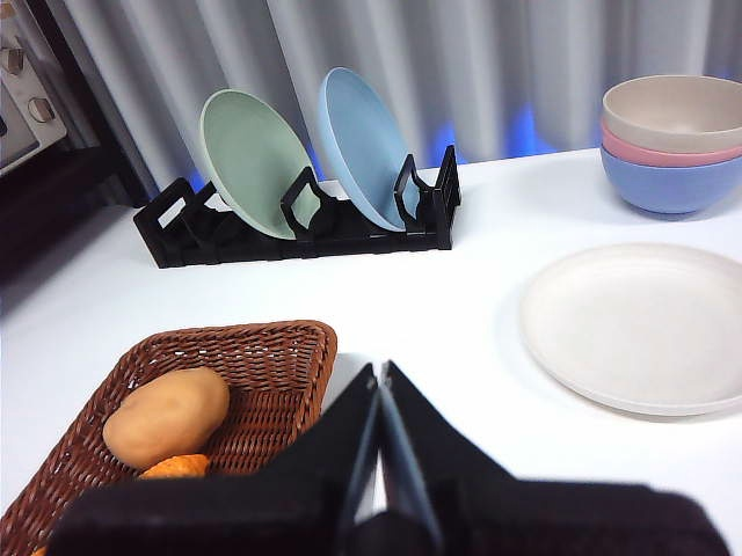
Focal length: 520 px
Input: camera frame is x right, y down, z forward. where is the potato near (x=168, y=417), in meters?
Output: (-0.146, 0.098, 0.362)
